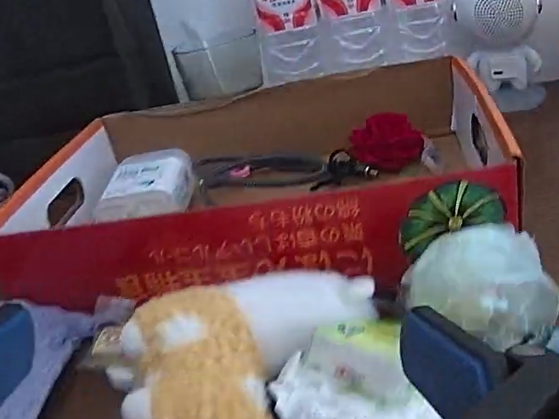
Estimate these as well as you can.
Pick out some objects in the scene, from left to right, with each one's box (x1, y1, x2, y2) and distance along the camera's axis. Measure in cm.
white plastic container: [92, 149, 195, 223]; 47.7 cm
red rose: [349, 113, 426, 173]; 48.2 cm

